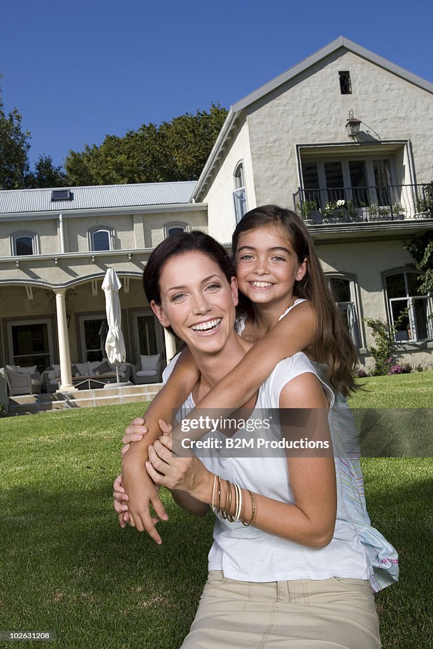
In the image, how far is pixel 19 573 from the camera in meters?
3.88

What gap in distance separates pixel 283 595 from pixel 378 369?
1633 centimetres

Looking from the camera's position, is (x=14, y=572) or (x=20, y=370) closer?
(x=14, y=572)

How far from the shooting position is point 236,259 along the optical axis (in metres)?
2.31

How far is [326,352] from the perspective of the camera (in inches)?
82.4

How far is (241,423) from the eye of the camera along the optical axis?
169cm

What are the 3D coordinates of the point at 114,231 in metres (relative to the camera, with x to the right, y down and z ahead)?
(-3.76, -3.44, 22.61)

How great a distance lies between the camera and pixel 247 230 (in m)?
2.29

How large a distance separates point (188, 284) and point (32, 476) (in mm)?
5344

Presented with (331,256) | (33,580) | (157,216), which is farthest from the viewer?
(157,216)

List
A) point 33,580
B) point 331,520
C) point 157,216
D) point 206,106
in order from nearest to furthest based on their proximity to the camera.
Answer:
point 331,520 < point 33,580 < point 157,216 < point 206,106

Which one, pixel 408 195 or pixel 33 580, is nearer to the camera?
pixel 33 580

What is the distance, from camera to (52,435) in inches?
357

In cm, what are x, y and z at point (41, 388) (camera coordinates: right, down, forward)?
(-547, 201, 1922)

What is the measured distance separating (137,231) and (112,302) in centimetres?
820

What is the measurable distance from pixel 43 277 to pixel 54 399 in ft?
12.0

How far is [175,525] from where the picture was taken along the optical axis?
15.3 ft

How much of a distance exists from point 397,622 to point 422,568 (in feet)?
2.10

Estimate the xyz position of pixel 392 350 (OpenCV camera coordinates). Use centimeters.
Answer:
(506, 74, 1770)

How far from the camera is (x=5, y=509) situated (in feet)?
17.7

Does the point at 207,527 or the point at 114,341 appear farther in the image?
the point at 114,341

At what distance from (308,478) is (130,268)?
16.0 meters

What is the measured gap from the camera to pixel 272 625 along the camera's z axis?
5.09ft
